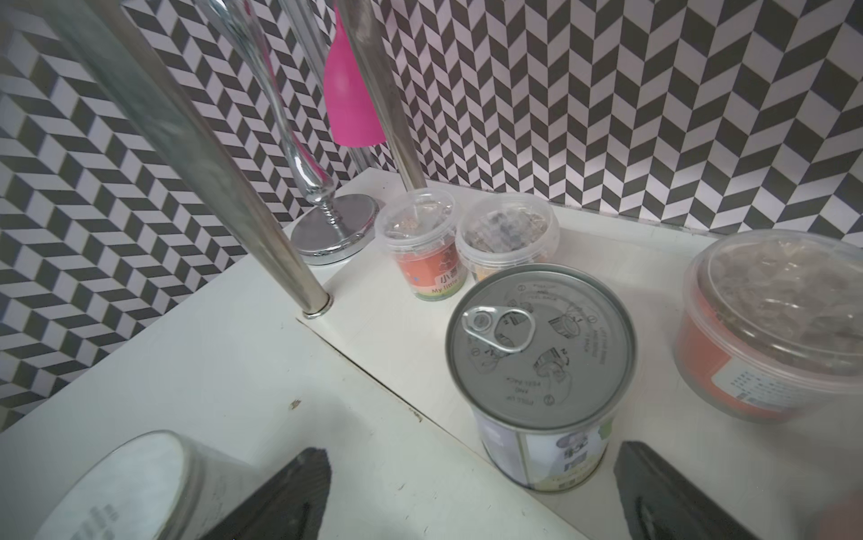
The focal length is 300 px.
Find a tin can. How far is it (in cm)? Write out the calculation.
Position in the image: (538, 345)
Edges: (472, 409), (634, 334)
Apparent span = sqrt((634 - 472)^2 + (409 - 334)^2) = 179 px
Physical span ≈ 7.1 cm
Depth = focal length * physical span / apparent span = 300 * 7.1 / 179 = 11.9 cm
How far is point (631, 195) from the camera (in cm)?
36.9
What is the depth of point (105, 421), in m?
0.330
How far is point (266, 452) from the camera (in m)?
0.265
